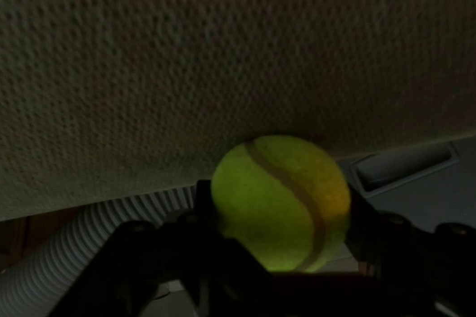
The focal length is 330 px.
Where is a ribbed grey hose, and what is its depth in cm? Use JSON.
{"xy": [18, 297], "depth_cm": 54.7}
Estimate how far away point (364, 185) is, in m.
0.42
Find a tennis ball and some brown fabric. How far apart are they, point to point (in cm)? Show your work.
Tennis ball: pixel (280, 192), depth ≈ 12.8 cm
Brown fabric: pixel (92, 97), depth ≈ 11.2 cm
Difference in the image plane ≈ 7.5 cm
Depth difference = 12.8 - 11.2 = 1.6 cm
Total distance = √(difference in the image plane² + depth difference²) = √(7.5² + 1.6²) = 7.7 cm
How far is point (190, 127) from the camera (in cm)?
13.2
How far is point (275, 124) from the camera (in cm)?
14.0
